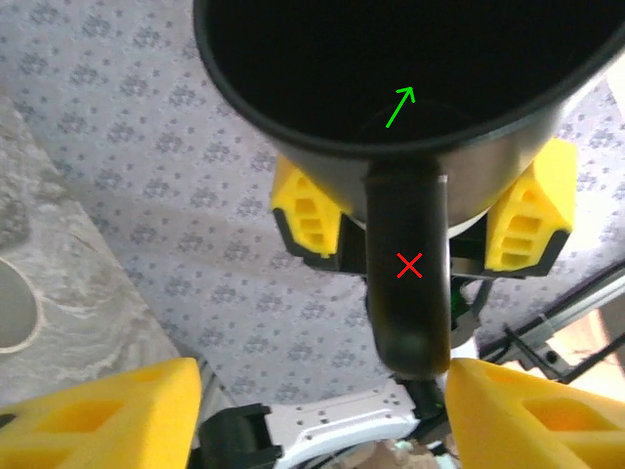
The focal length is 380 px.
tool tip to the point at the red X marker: 4.0 centimeters.
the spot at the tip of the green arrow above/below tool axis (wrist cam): 5.9 centimeters up.
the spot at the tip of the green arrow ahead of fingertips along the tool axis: 9.4 centimeters.
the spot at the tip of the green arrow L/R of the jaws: Right.
